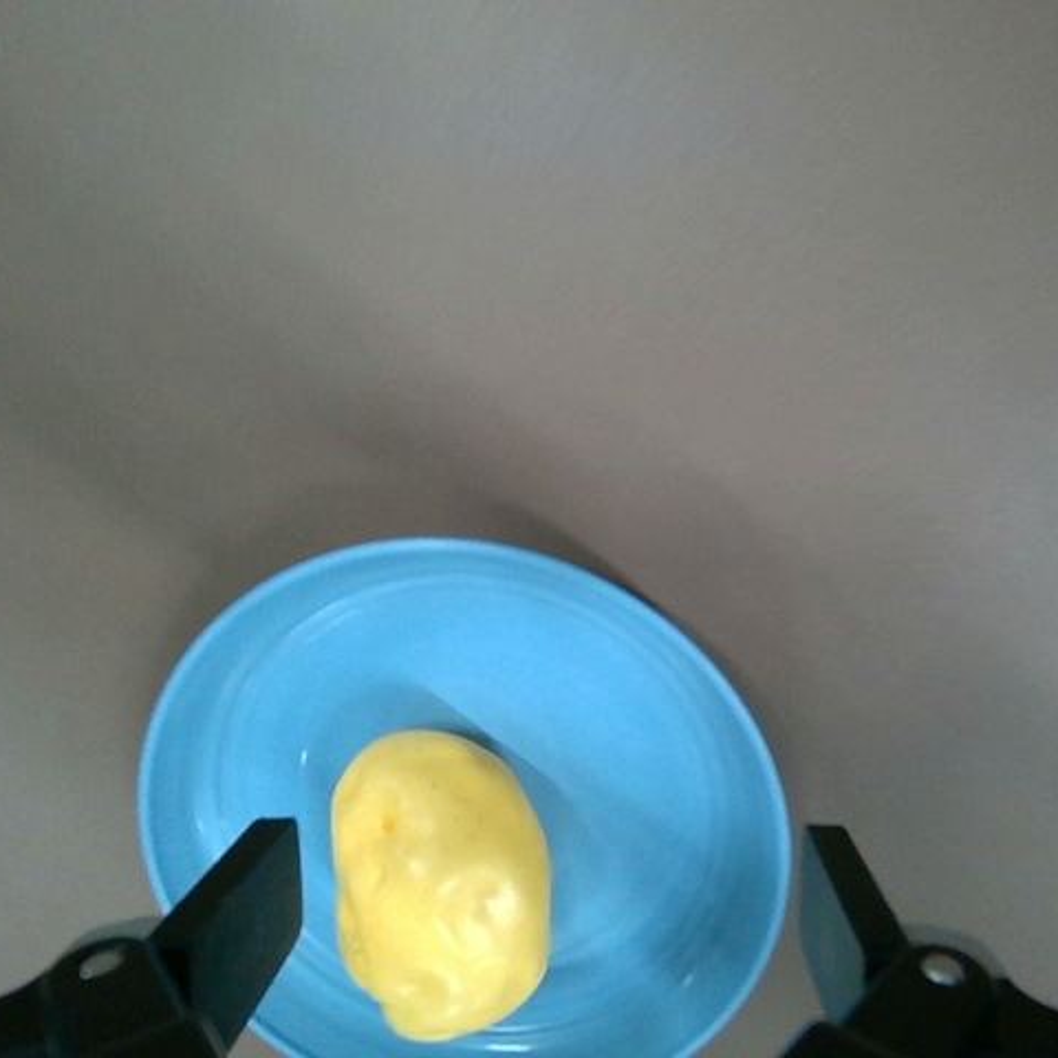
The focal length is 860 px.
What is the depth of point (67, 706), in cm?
27.9
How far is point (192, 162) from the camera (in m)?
0.24
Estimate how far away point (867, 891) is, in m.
0.12
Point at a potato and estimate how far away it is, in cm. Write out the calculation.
Position in the image: (439, 882)
Endpoints: (339, 892), (552, 877)
Apparent size = √((552 − 339)² + (892 − 877)²) = 214 px
Physical size ≈ 5.8 cm
Depth = focal length × physical size / apparent size = 860 × 5.8 / 214 = 23.3 cm
